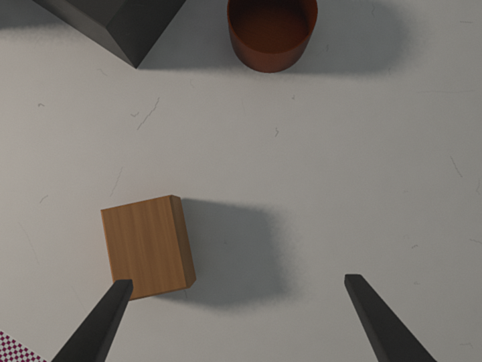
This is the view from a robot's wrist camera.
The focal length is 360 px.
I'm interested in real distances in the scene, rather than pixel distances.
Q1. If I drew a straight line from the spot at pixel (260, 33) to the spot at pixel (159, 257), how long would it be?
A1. 16 centimetres

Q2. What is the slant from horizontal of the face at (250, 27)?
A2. 0 degrees

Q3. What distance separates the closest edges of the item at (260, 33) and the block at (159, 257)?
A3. 10 centimetres

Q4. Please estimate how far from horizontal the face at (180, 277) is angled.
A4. 0 degrees

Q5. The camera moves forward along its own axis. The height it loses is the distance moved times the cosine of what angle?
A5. 6 degrees

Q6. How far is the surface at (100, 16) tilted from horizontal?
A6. 0 degrees

